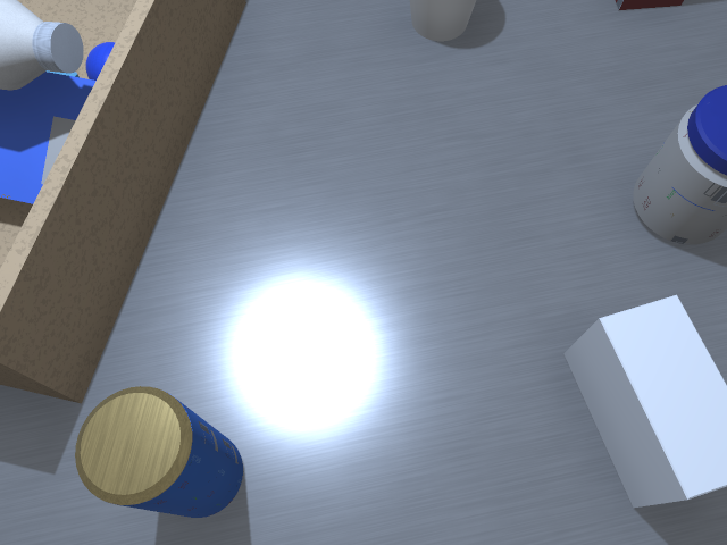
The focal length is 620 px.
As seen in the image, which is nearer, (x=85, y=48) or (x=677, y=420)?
(x=677, y=420)

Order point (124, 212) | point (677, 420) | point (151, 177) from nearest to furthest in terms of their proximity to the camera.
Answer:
point (677, 420)
point (124, 212)
point (151, 177)

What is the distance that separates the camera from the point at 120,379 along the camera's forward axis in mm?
427

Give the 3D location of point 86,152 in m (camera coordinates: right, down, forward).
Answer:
(-0.165, -0.071, 0.368)

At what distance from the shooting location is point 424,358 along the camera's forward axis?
0.431 meters

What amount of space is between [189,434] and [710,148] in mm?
345

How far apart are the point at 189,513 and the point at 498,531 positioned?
18.8cm

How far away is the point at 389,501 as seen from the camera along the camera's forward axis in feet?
1.290

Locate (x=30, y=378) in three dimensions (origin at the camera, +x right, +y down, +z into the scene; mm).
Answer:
(-194, 62, 359)

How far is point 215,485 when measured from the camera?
0.337 metres

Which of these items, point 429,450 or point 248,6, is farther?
point 248,6

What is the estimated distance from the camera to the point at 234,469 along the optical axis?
371 mm

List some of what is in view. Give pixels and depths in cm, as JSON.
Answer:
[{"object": "box", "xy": [654, 401], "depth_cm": 34.3}, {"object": "can", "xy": [157, 455], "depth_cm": 27.6}]

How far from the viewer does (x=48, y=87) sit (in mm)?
442

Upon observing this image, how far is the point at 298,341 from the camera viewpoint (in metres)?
0.437

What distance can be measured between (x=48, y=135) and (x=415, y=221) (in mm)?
274

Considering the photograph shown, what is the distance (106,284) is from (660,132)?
1.462 ft

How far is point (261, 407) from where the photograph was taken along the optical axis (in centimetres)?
41.8
